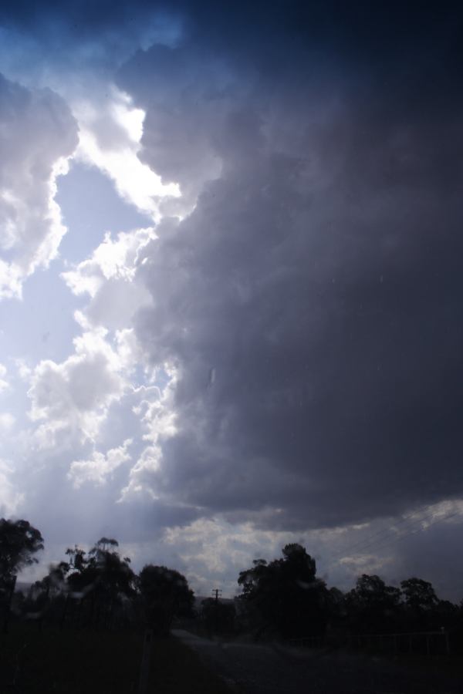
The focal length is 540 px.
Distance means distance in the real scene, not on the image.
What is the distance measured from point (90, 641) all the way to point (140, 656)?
57.9ft

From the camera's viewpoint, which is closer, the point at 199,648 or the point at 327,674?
the point at 327,674

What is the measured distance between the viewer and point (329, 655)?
42.7 meters

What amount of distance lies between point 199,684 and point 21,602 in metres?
65.9

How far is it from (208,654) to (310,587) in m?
38.2

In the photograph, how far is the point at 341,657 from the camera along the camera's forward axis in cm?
3922

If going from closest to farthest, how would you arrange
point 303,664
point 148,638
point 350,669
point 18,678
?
point 148,638, point 18,678, point 350,669, point 303,664

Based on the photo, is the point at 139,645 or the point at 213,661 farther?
the point at 139,645

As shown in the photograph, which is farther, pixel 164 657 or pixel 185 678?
pixel 164 657

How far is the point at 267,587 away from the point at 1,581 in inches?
1406

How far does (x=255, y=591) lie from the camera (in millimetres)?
79625

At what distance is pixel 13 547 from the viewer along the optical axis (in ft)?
249

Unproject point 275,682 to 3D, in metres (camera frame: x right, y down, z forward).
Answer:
(1.62, 12.26, 19.61)

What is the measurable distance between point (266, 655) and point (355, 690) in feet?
92.7

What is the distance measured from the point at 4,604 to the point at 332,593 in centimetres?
4525

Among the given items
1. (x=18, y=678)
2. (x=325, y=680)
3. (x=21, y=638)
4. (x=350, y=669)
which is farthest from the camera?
(x=21, y=638)

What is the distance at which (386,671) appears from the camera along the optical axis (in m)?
25.3

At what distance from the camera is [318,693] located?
1598 centimetres

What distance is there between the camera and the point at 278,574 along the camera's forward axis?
76688mm

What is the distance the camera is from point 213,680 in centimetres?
1995

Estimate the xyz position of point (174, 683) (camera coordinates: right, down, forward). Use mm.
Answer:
(-1970, 11540, 18422)

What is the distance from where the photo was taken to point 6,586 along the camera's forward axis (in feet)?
211

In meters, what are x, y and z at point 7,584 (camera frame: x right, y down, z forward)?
(-27.18, 28.77, 65.19)
